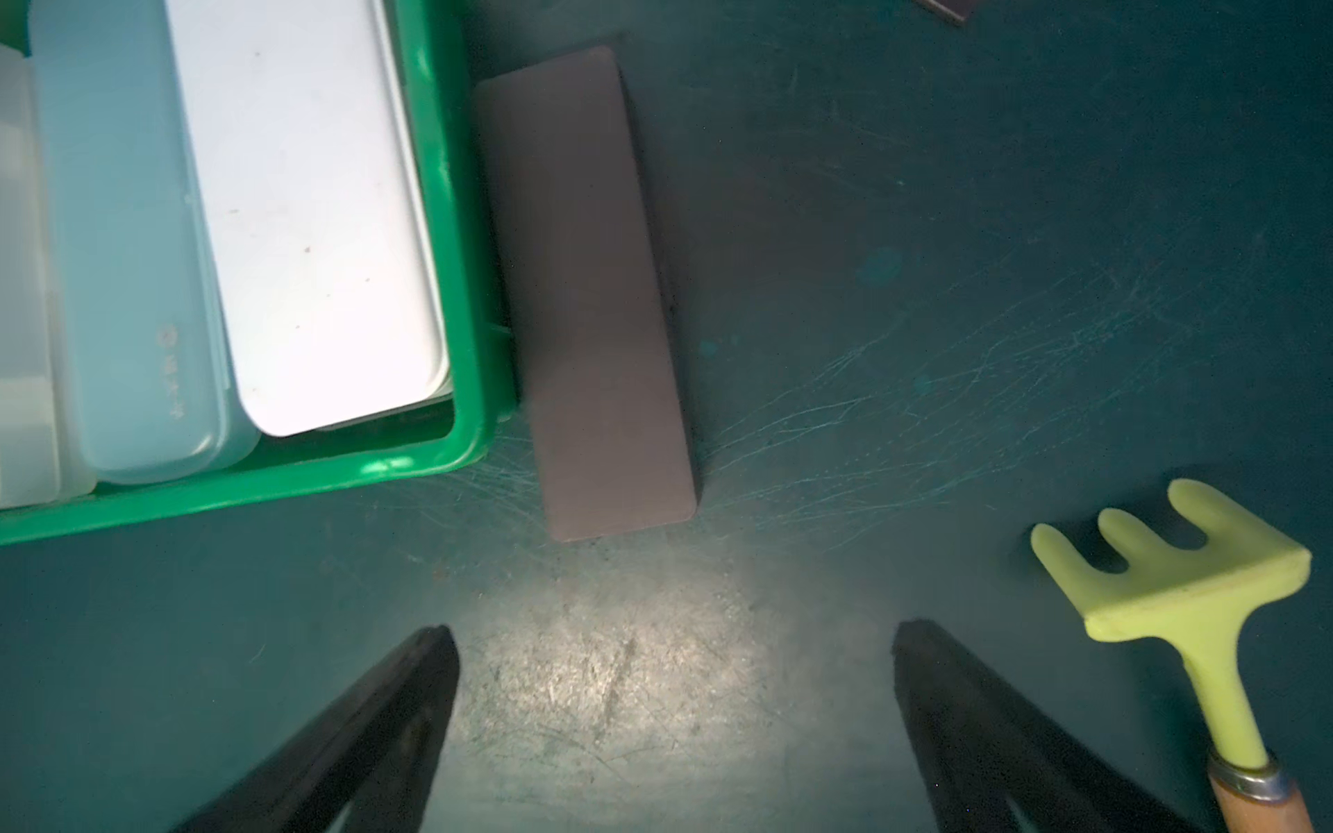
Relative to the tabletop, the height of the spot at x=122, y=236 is 2 inches.
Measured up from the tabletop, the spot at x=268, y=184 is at 2 inches.
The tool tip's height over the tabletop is 5 inches.
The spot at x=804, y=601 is 0 inches above the tabletop.
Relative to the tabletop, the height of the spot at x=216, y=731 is 0 inches.
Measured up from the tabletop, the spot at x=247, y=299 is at 2 inches.
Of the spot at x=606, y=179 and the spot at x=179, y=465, the spot at x=606, y=179 is lower.
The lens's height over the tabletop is 9 inches.
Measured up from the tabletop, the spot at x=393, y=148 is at 2 inches.
